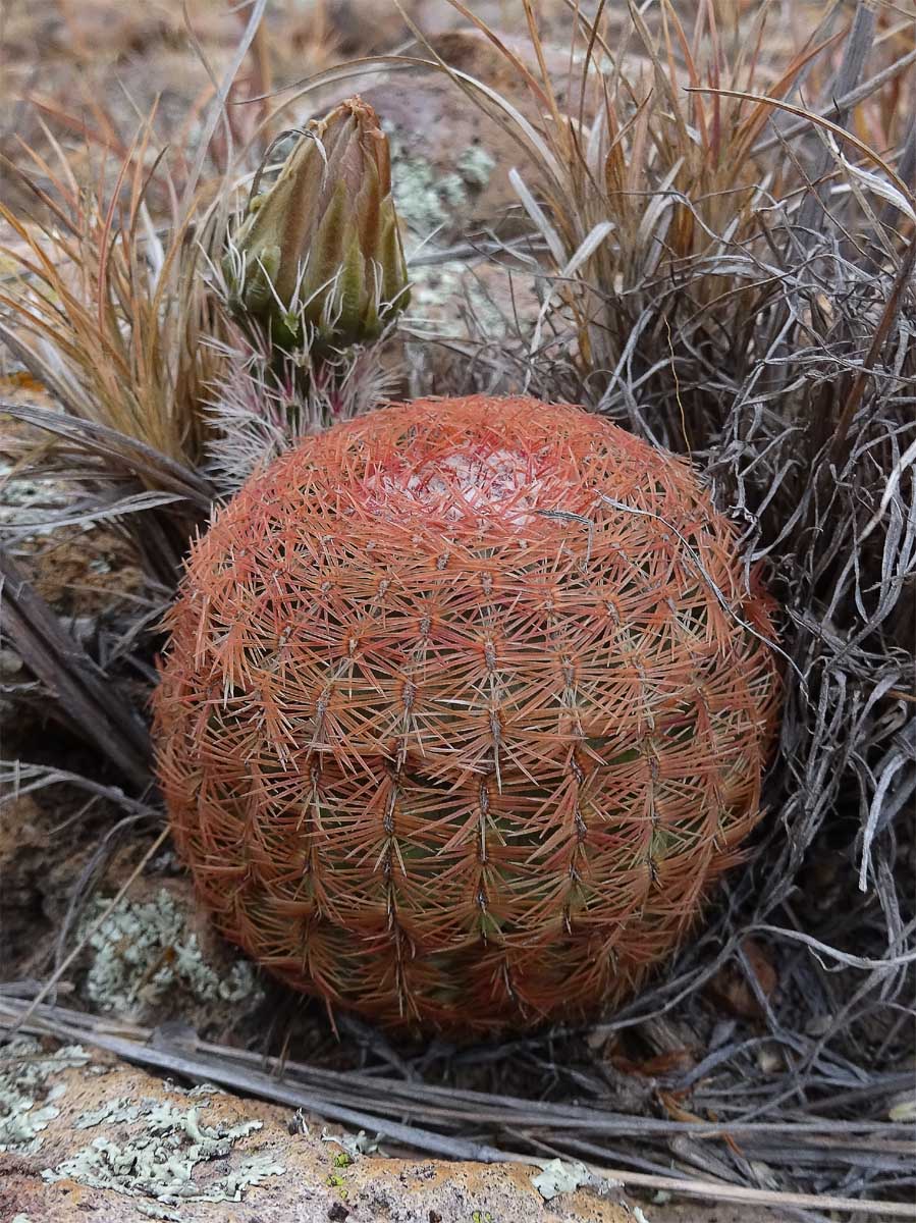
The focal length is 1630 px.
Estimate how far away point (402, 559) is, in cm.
17.2
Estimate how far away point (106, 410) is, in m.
0.208
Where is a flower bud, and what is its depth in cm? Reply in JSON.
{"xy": [323, 240], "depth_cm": 20.4}
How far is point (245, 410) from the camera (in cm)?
20.8
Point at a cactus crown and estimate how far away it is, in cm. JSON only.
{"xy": [465, 714], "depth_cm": 16.7}
